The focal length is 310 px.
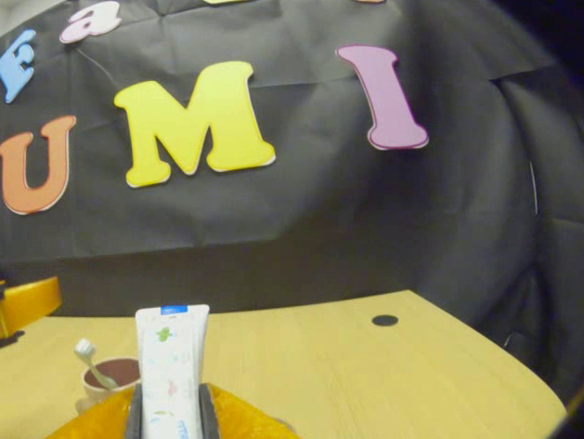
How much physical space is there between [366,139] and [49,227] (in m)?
0.80

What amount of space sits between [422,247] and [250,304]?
420 mm

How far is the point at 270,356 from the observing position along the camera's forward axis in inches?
16.08

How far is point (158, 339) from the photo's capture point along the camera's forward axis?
0.12 m

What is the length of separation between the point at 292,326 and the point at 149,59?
780mm

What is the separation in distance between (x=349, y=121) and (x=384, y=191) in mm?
176

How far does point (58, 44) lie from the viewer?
576 millimetres

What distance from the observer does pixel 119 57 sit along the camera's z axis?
23.52 inches

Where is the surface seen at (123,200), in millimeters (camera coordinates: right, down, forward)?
(-373, -57, 592)

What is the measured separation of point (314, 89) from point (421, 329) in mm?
571

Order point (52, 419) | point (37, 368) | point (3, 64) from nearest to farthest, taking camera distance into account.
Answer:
point (52, 419) → point (37, 368) → point (3, 64)

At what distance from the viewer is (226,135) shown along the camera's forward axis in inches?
24.30

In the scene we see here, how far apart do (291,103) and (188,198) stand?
1.091 ft

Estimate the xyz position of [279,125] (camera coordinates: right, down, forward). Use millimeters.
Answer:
(-12, -229, 620)

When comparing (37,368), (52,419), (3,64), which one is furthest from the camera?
(3,64)

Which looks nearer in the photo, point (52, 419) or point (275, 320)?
point (52, 419)

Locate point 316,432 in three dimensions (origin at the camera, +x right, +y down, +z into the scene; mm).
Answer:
(51, 235, 232)

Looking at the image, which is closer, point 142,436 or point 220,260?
point 142,436

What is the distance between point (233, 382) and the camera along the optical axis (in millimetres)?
330

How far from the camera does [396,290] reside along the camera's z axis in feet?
2.12

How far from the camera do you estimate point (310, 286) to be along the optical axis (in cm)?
63.3

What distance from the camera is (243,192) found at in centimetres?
61.5

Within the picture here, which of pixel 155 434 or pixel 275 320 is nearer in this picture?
pixel 155 434
